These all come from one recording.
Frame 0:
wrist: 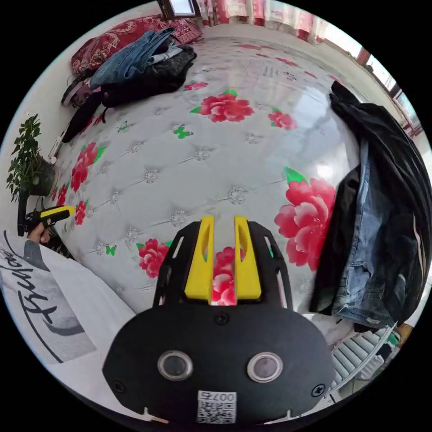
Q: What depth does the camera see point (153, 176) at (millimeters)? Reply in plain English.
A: 299 mm.
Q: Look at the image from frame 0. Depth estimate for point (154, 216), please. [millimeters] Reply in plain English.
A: Close to 288 mm.
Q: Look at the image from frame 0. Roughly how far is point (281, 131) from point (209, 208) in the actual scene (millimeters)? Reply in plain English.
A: approx 313 mm
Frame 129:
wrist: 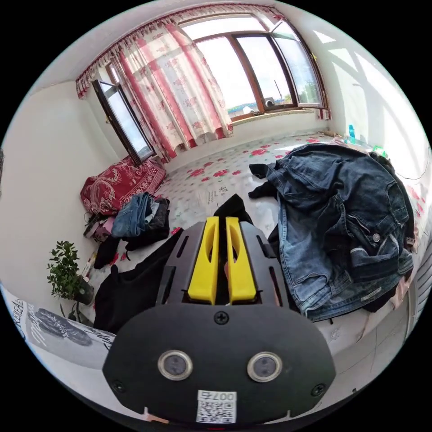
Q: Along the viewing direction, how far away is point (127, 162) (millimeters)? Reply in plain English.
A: Depth: 1475 mm.
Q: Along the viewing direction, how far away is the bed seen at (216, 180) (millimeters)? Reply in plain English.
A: The bed seen at (216, 180) sits about 1270 mm away.
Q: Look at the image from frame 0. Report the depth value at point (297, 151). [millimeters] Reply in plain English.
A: Point (297, 151) sits about 276 mm away.
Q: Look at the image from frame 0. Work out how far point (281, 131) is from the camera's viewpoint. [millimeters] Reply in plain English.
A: It's 286 mm away.
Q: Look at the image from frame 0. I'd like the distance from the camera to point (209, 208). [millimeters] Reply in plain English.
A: Close to 281 mm.
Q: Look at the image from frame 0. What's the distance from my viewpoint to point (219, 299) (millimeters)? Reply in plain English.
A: Maybe 260 mm.
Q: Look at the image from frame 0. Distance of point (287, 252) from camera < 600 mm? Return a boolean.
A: True
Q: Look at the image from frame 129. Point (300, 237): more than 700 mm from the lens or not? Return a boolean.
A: False
